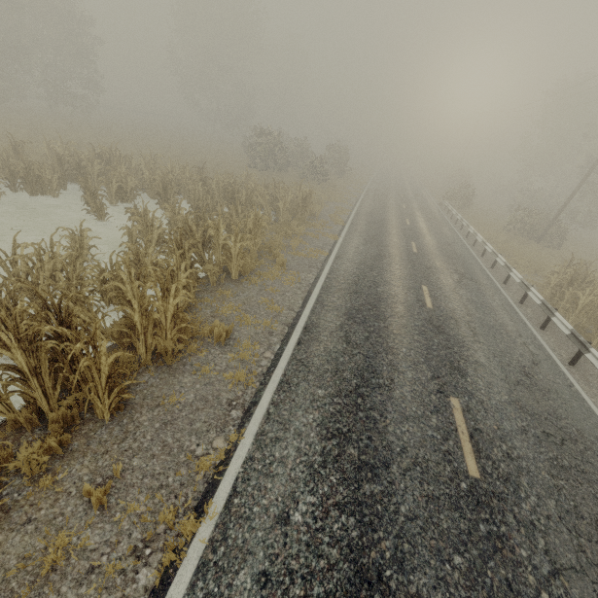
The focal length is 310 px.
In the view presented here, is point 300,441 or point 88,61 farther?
point 88,61

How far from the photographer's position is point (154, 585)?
340 cm

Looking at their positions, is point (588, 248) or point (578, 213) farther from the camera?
point (578, 213)

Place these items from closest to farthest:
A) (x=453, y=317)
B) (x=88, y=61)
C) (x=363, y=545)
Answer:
(x=363, y=545), (x=453, y=317), (x=88, y=61)

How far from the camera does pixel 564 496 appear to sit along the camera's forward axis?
503 cm

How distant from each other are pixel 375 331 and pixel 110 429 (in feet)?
20.1

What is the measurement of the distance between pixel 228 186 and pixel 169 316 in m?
12.4

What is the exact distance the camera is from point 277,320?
325 inches

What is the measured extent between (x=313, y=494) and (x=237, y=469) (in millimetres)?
1128

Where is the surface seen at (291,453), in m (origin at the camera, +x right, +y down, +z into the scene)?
(-0.12, 2.38, 4.83)

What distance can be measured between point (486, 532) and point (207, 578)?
3.67m

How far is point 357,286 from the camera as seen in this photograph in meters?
10.5

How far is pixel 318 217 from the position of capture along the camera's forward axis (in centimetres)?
1840

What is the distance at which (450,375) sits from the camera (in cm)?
715

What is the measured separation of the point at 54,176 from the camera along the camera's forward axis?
1332cm

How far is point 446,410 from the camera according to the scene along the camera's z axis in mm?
6158

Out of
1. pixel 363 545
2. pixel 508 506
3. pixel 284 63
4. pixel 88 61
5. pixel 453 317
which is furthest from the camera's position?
pixel 284 63

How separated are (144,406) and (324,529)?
339cm

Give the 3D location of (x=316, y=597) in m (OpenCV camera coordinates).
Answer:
(0.19, 3.23, 3.41)

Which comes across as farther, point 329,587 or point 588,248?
point 588,248

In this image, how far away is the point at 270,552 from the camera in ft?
12.1
